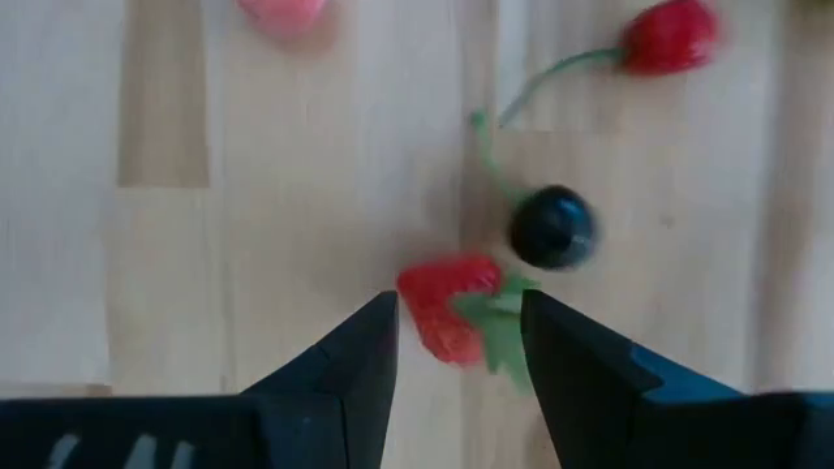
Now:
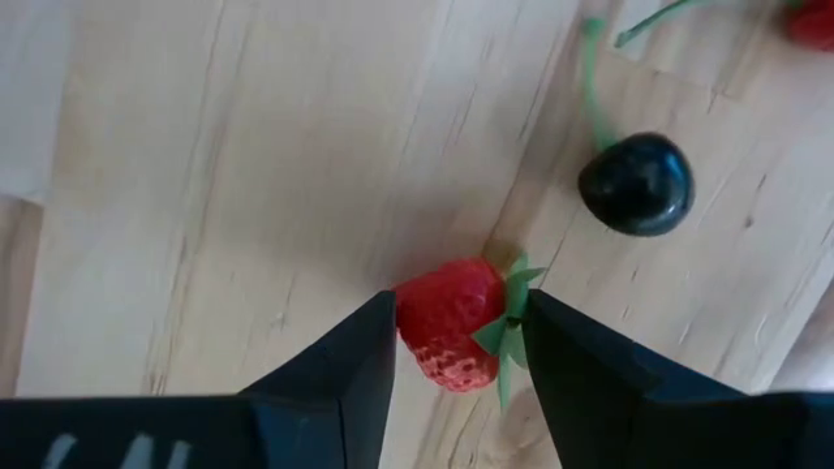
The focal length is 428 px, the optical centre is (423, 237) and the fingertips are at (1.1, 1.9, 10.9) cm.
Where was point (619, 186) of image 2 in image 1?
[536, 234]
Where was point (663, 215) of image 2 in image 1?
[578, 246]
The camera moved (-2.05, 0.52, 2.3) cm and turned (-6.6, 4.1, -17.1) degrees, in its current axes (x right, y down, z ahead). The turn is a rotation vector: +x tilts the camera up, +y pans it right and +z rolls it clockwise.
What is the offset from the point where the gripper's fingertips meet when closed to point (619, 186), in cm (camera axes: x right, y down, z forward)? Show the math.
Match in image 1: (536, 234)
Lens distortion: small
Corrected for the turn = (536, 234) rotated by (6.6, -4.1, 17.1) degrees = (508, 214)
Disparity in x = 508 − 619 = -111 px
Pixels from centre = 508 − 423 = 85 px
Depth = (focal length × move right − pixels from centre × move ahead) / disparity = (428 × (-2.05) − 85 × 2.3) / (-111) = (-877.4 − 195.5) / (-111) = -1072.9 / (-111) = 9.7 cm
Right of the camera = (x − centre x) × depth / focal length = (619 − 423) × 9.7 / 428 = 4.4 cm
Down from the camera = (y − centre y) × depth / focal length = (186 − 237) × 9.7 / 428 = -1.2 cm
Offset = (right, down, depth) − fingertips = (4.4, -1.2, 9.7) − (1.1, 1.9, 10.9) = (3.3, -3.1, -1.2) cm
Between the fingers? no
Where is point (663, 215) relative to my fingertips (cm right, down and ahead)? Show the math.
Match in image 1: (578, 246)
Lens distortion: small
Corrected for the turn = (578, 246) rotated by (6.6, -4.1, 17.1) degrees = (542, 237)
Disparity in x = 542 − 663 = -121 px
Pixels from centre = 542 − 423 = 119 px
Depth = (focal length × move right − pixels from centre × move ahead) / disparity = (428 × (-2.05) − 119 × 2.3) / (-121) = (-877.4 − 273.7) / (-121) = -1151.1 / (-121) = 9.5 cm
Right of the camera = (x − centre x) × depth / focal length = (663 − 423) × 9.5 / 428 = 5.3 cm
Down from the camera = (y − centre y) × depth / focal length = (215 − 237) × 9.5 / 428 = -0.5 cm
Offset = (right, down, depth) − fingertips = (5.3, -0.5, 9.5) − (1.1, 1.9, 10.9) = (4.2, -2.4, -1.4) cm
Between the fingers? no
